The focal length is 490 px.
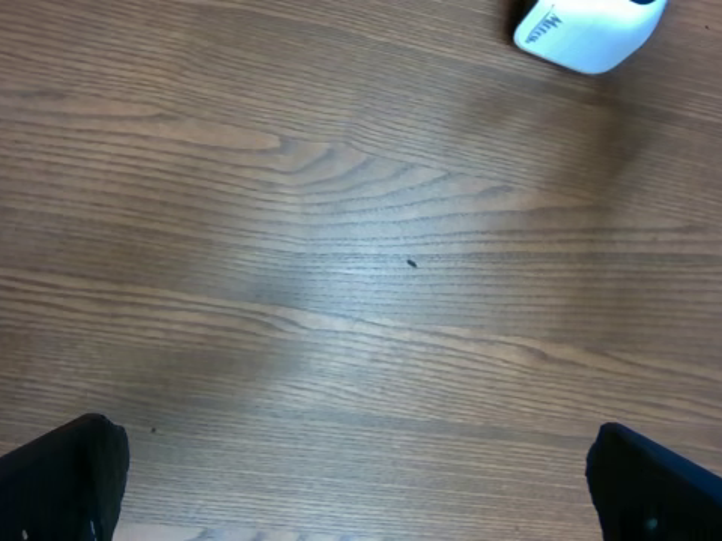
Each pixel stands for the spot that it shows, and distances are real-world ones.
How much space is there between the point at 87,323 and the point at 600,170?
413 mm

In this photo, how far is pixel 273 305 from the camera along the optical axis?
352mm

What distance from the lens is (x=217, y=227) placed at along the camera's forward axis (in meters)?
0.345

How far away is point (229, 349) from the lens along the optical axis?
34.5 cm

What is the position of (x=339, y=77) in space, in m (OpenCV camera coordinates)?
(-0.016, -0.144, 0.365)

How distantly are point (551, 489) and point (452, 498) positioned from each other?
86 mm

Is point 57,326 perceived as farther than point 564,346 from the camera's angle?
No

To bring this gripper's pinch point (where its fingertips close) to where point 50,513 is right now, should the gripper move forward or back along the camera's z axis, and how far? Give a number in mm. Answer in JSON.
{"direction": "back", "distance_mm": 19}

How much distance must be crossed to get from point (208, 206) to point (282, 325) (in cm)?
9.9

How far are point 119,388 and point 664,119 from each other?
0.487m

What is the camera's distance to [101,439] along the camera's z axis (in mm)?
90

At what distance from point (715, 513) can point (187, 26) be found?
0.385 meters

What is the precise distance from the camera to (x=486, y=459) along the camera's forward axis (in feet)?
1.262

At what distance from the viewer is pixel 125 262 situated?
1.087ft

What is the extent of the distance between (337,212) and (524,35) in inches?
7.87

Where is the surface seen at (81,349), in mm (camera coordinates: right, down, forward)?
(-188, 53, 325)

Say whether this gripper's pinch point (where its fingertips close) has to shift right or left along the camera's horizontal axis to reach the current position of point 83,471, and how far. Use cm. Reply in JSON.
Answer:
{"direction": "left", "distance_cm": 4.6}

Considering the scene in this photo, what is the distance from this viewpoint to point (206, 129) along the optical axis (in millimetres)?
344

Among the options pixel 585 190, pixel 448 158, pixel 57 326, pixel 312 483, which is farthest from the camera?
pixel 585 190

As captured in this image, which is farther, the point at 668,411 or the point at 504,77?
the point at 668,411

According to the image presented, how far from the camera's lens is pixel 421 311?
0.375 metres

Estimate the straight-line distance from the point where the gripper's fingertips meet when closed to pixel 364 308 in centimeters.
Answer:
27.1

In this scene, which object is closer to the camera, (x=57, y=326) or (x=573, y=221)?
(x=57, y=326)

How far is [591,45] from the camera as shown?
14.51 inches

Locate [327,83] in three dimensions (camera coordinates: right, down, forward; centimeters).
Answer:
(-2.5, -13.9, 36.3)

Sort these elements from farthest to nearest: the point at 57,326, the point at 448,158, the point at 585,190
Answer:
the point at 585,190 → the point at 448,158 → the point at 57,326

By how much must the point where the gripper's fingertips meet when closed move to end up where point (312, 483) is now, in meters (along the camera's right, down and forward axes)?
(-0.034, 0.122, 0.261)
